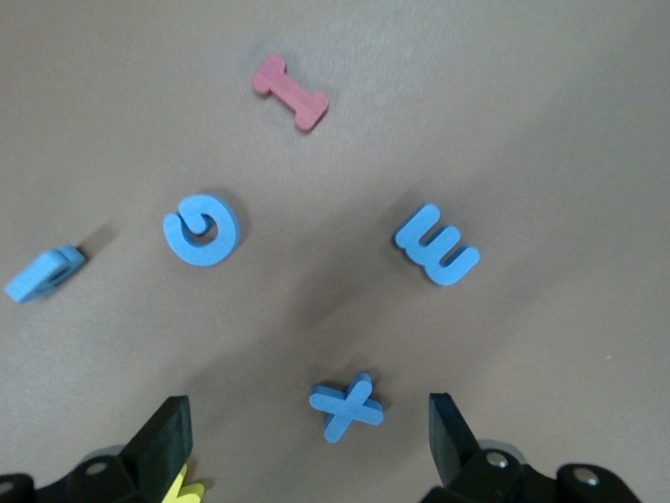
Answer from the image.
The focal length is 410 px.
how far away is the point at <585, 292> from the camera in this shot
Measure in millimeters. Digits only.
198
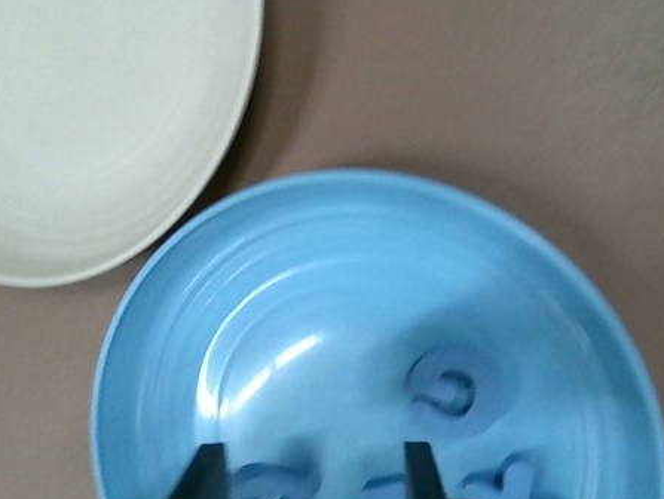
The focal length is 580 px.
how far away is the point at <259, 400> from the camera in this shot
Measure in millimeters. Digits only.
222
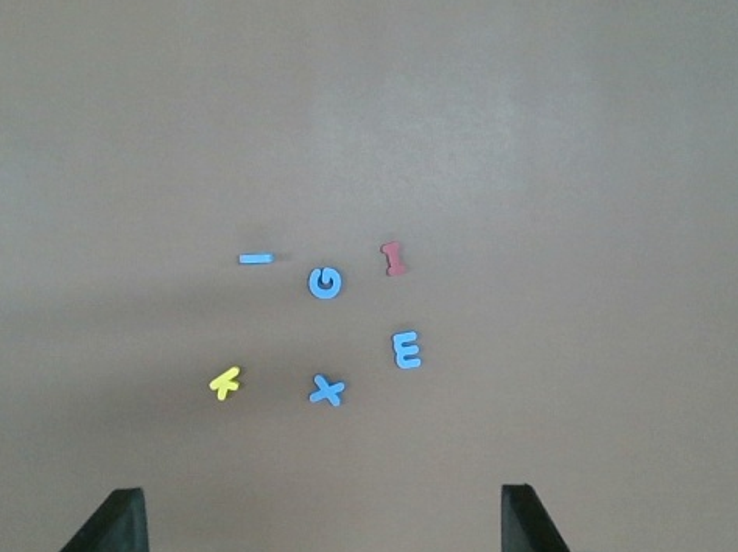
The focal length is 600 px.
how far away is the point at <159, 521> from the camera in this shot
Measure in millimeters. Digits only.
629
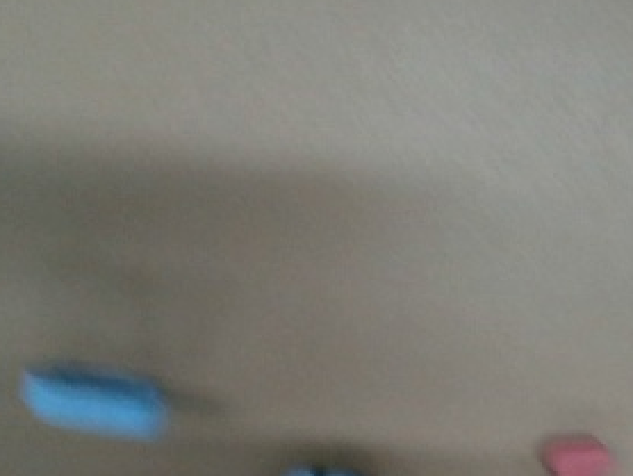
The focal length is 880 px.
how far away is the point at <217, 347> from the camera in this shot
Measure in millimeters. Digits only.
243
